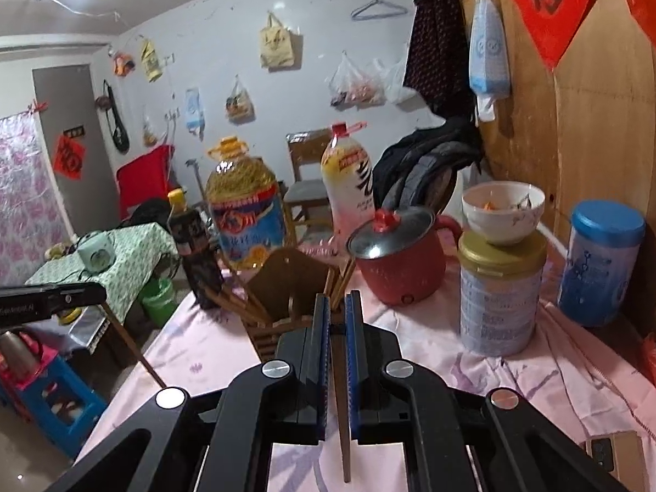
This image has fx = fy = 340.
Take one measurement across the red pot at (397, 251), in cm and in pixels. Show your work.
Real size: about 18.1 cm
Opposite edges: (379, 299), (416, 206)
Size in pixels = sqrt((416 - 379)^2 + (299 - 206)^2) = 100 px
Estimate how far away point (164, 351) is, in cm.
56.1
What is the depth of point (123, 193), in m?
2.63
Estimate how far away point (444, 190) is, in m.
1.12
